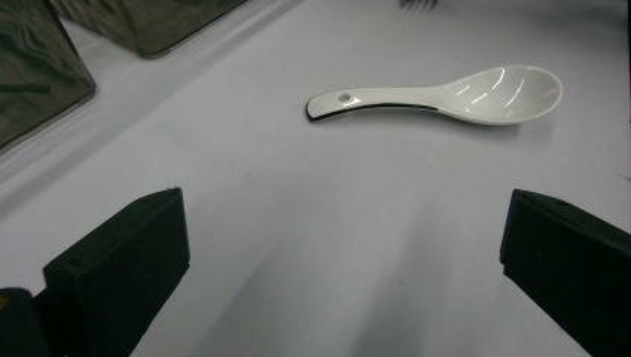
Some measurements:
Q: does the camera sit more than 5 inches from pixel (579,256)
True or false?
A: false
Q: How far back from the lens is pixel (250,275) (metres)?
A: 0.123 metres
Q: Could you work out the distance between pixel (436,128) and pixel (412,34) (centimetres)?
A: 9.3 centimetres
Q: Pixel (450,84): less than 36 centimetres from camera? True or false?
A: true
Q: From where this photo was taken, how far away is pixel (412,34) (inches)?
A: 9.1 inches
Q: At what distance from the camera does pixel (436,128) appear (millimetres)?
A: 178 millimetres
